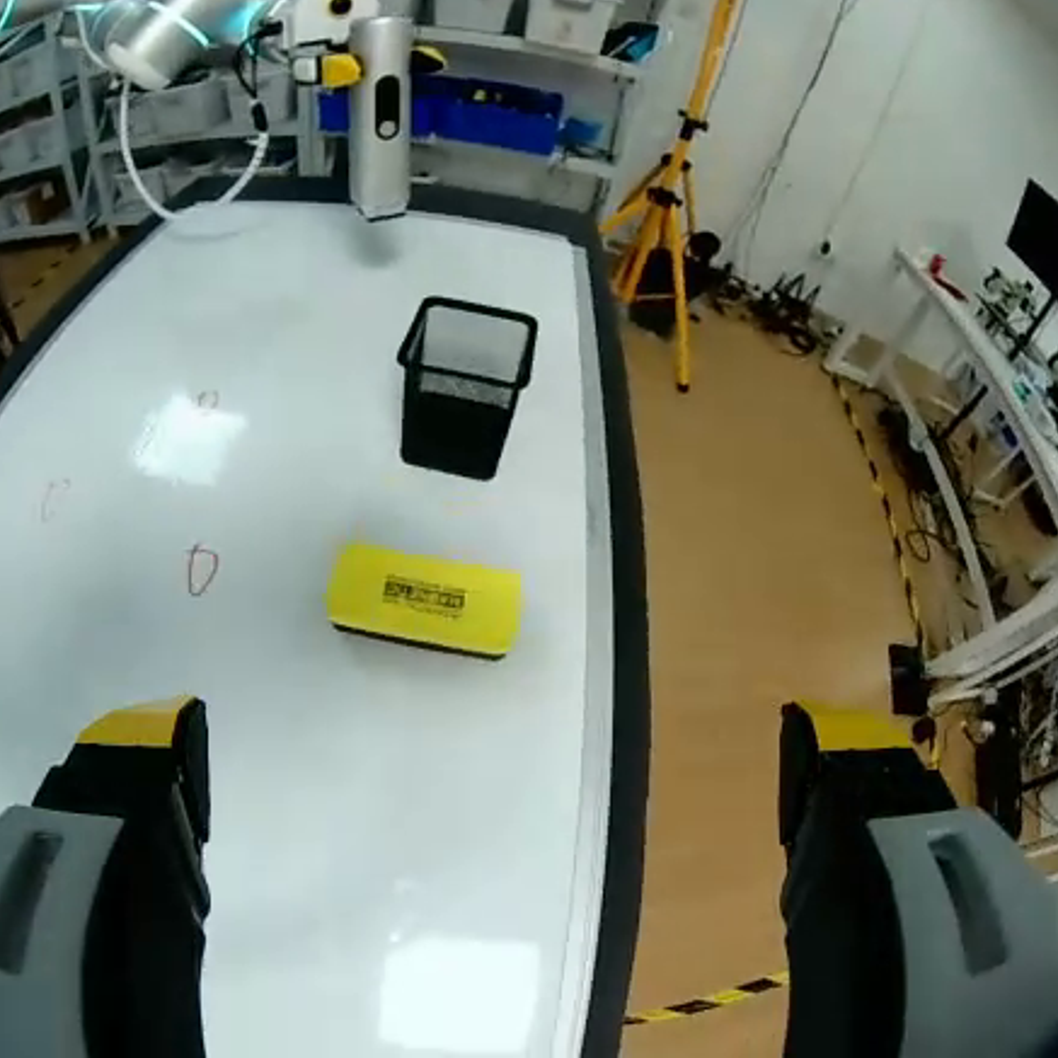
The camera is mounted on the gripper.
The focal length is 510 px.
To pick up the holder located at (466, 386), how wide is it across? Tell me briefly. Roughly 6.9 cm.
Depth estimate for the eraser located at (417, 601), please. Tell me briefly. 27.9 cm, roughly.
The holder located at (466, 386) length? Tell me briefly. Estimated 11.9 cm.
